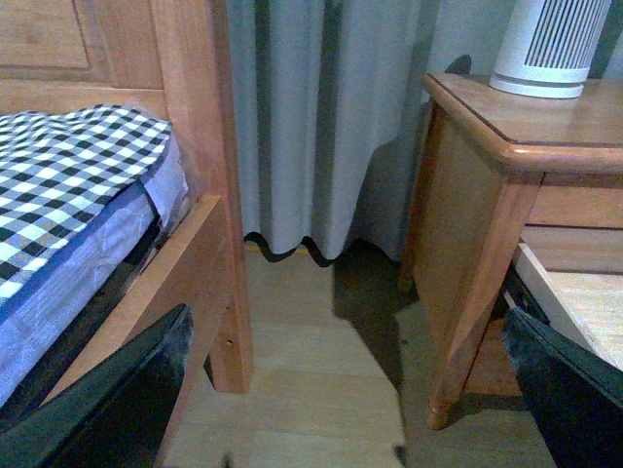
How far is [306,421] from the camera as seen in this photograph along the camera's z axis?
636 mm

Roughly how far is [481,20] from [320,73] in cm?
30.8

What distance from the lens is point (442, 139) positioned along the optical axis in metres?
0.617

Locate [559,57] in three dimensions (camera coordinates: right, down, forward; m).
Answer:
(0.340, -0.250, 0.527)

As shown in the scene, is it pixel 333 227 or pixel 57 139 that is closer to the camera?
pixel 57 139

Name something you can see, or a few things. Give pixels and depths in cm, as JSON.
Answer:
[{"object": "checked mattress", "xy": [68, 186], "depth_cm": 27.8}]

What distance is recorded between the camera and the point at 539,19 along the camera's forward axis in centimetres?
51.5

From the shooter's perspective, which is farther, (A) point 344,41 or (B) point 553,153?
(A) point 344,41

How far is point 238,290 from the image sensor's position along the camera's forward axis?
0.545m

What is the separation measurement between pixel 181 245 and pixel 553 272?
1.330ft

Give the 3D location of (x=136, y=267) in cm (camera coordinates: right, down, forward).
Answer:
(-14.6, 2.3, 32.4)

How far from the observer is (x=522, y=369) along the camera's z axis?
93mm

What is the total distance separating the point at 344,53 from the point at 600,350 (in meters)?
0.643

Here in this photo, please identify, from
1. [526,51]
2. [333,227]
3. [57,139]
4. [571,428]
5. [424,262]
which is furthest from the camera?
[333,227]

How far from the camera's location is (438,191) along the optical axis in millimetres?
625

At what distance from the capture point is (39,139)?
334 mm

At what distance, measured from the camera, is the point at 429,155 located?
2.270ft

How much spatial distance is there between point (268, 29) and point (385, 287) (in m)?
0.617
